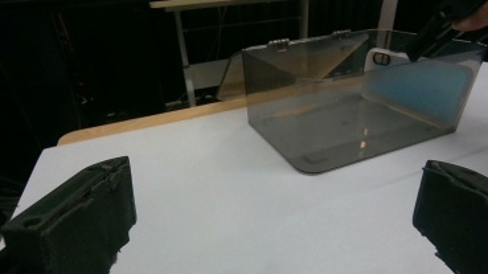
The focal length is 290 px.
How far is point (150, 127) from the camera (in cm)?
42.1
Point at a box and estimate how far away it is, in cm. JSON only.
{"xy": [347, 102], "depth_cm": 25.9}
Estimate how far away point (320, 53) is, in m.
0.42
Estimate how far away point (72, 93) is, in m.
1.28
